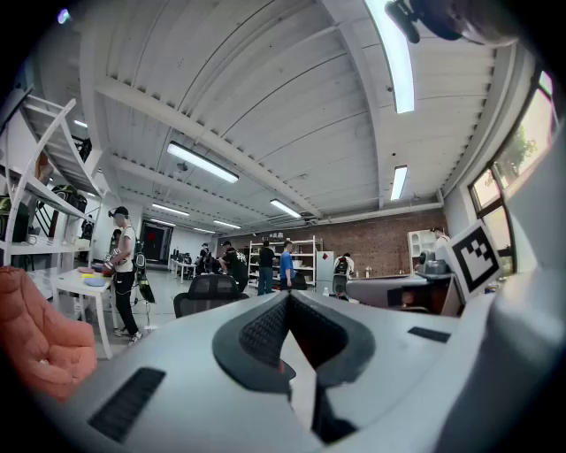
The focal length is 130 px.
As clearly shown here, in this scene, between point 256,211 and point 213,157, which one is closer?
point 213,157

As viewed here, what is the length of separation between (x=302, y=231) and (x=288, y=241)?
6.979 ft

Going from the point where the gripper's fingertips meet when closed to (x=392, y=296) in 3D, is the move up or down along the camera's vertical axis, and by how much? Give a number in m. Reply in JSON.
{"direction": "down", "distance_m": 0.027}

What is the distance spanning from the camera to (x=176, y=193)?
3.31m

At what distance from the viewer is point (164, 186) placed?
9.481 feet

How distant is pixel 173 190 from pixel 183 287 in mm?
3133

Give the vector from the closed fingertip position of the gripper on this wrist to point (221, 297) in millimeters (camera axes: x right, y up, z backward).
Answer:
(-468, -472, -742)

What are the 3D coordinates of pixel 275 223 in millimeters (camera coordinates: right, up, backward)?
(-360, 88, -5110)

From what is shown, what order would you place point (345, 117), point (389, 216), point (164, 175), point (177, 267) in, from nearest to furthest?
1. point (345, 117)
2. point (164, 175)
3. point (389, 216)
4. point (177, 267)

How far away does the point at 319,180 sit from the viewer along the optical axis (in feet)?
9.25

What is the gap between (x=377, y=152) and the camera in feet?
5.23

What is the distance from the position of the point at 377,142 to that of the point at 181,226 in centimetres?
633.7

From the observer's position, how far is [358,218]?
387.8 cm

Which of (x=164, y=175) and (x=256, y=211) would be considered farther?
(x=256, y=211)

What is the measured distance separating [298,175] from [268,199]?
1.44m

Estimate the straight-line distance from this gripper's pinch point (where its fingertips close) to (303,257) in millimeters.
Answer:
4588

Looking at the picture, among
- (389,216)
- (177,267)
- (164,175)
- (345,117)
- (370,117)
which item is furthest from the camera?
(177,267)

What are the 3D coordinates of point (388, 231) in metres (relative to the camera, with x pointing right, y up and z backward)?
(3.115, -0.171, -3.430)

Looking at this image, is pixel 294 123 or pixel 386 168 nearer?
pixel 294 123

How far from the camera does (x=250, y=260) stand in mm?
5391

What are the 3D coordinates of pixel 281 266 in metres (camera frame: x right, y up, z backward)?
(-0.069, -0.892, -2.823)

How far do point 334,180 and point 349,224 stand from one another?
2.00 meters

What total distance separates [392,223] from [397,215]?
1.015ft

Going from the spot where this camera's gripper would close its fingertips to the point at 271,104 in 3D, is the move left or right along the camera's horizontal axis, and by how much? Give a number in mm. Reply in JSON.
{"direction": "left", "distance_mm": 173}

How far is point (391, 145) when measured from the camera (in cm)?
160.3

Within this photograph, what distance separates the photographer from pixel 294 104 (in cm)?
126.6

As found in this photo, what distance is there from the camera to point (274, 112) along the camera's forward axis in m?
1.38
